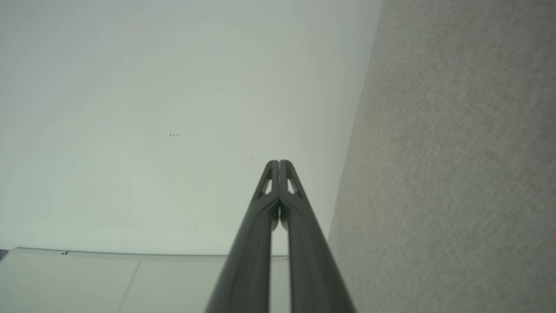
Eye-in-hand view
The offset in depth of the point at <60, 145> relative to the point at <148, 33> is six inches.
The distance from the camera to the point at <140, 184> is twenty-four inches.
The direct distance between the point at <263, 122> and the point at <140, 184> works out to sixteen inches.
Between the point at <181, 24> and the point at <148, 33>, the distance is three inches.
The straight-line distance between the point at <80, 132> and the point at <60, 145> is four inches.
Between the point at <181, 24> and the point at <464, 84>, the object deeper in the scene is the point at <181, 24>.
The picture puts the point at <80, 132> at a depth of twenty-two inches.
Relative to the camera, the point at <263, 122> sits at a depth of twenty inches.
